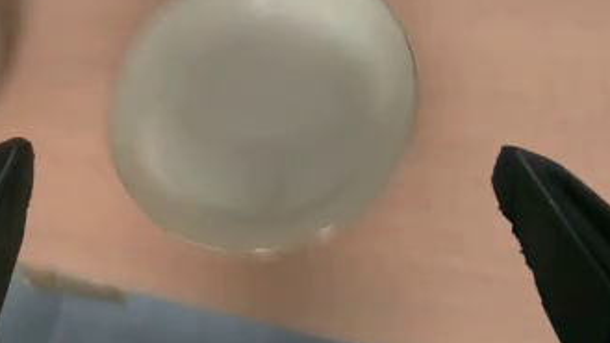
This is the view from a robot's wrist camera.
From the viewpoint of this photo, the spot at (x=279, y=225) is 11.1 inches away.
The Euclidean distance from the spot at (x=366, y=308) to the spot at (x=251, y=25) measures 6.1 inches.
Of the two, the spot at (x=256, y=139) and the spot at (x=151, y=332), the one nearest the camera is the spot at (x=256, y=139).
